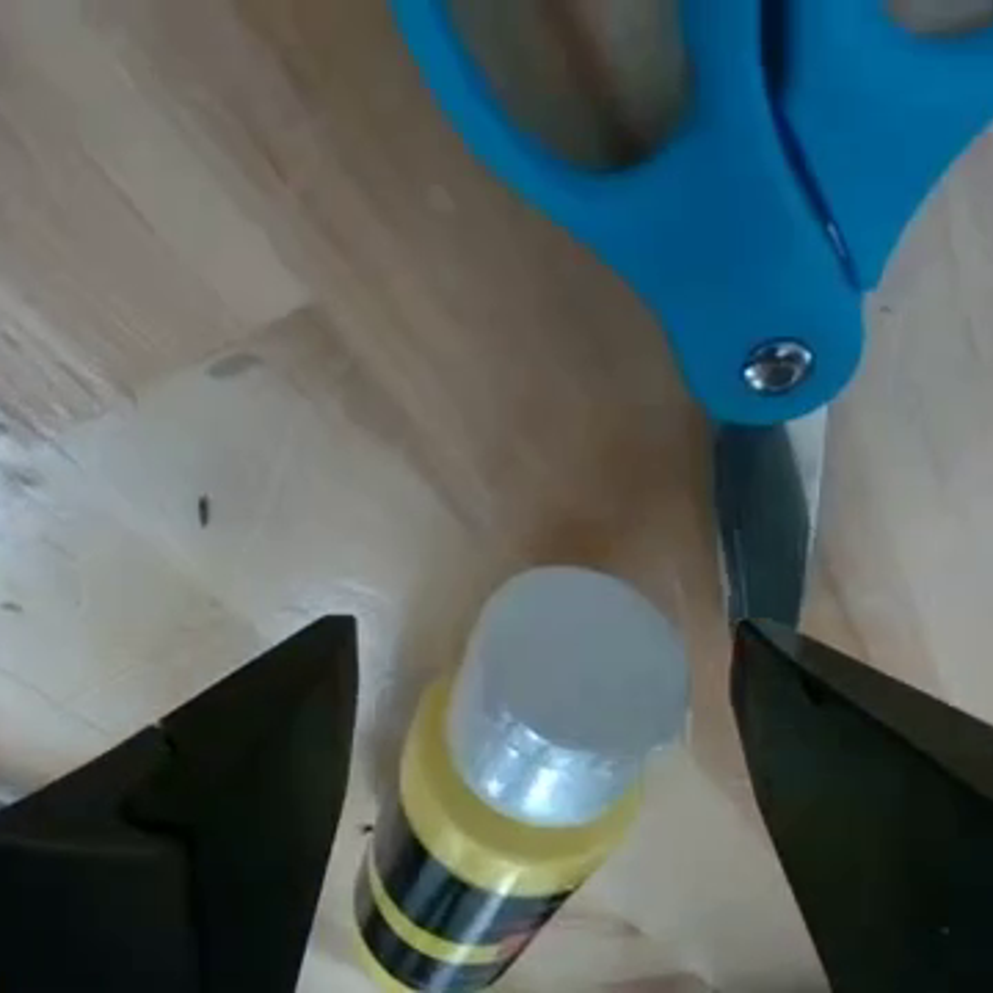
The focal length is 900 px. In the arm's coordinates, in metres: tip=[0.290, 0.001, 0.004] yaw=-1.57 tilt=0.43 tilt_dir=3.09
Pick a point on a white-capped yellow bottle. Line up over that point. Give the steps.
White-capped yellow bottle: pixel (539, 729)
Going straight down, the gripper lands at: (550, 651)
Gap right in the picture ≈ -0.001 m
Gap up in the picture ≈ -0.001 m
Picture right, in the arm's axes = (cos(yaw), sin(yaw)) = (cos(-1.57), sin(-1.57)) = (0.001, -1.000)
Picture up, in the arm's axes = (-sin(yaw), cos(yaw)) = (1.000, 0.001)
Move = gap right × picture right + gap up × picture up = -0.001 × (0.001, -1.000) + (-0.001) × (1.000, 0.001) = (-0.001, 0.001) m
Goal = tip + move = (0.290, 0.001) + (-0.001, 0.001) = (0.289, 0.002) m
Distance to move = √((-0.001)² + 0.001²) = 0.001 m
Already lined up (within 0.02 m)? 0.001 < 0.02, so yes
